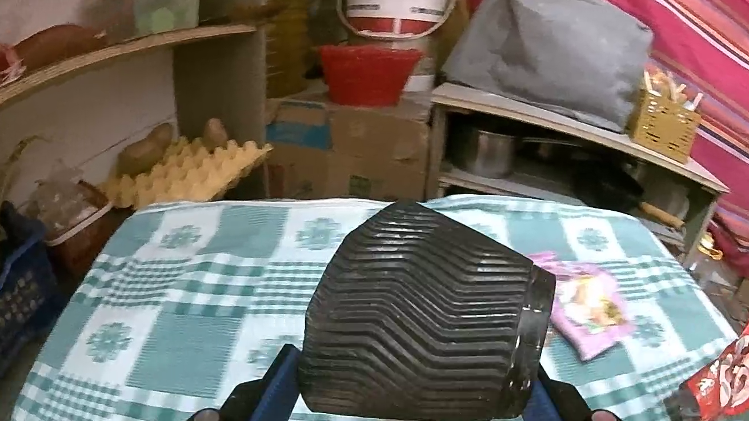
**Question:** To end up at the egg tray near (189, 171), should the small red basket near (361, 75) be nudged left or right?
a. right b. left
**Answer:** b.

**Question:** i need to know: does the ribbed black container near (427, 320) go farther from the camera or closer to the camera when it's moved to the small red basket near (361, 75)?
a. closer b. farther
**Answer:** b.

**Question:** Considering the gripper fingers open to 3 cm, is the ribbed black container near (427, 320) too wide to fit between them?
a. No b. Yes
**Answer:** b.

